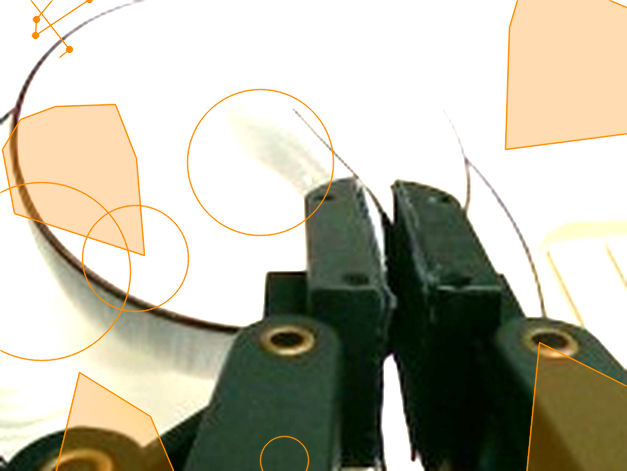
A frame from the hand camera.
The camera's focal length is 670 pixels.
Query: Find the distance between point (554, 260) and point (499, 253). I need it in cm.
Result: about 4.3 cm
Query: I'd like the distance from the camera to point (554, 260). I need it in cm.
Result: about 26.2 cm
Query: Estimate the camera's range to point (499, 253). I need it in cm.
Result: about 23.1 cm
